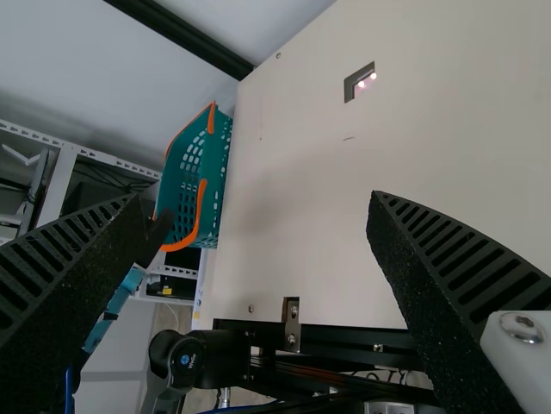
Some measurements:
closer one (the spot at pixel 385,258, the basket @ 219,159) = the spot at pixel 385,258
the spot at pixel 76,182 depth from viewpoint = 50.4 inches
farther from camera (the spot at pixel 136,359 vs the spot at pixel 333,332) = the spot at pixel 136,359
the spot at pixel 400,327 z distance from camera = 15.6 inches
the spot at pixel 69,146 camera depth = 46.9 inches
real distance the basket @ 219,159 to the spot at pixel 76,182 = 30.4 inches
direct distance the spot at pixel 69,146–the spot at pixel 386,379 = 48.9 inches
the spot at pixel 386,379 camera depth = 16.5 inches
